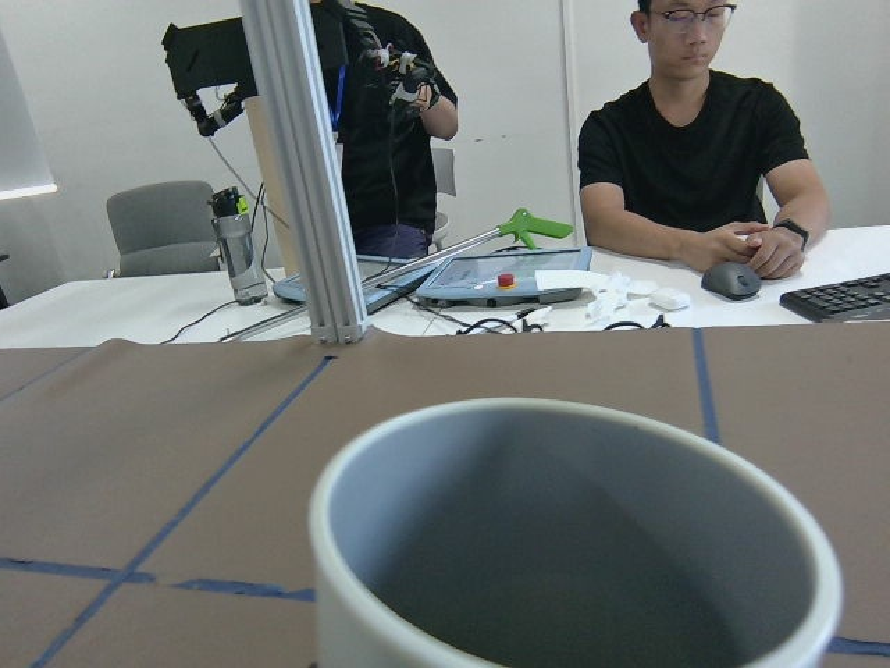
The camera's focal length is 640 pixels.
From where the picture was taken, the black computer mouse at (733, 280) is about 99.2cm away.
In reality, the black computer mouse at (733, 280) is 8.1cm wide.
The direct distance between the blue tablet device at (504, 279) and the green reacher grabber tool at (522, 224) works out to 22.7cm.
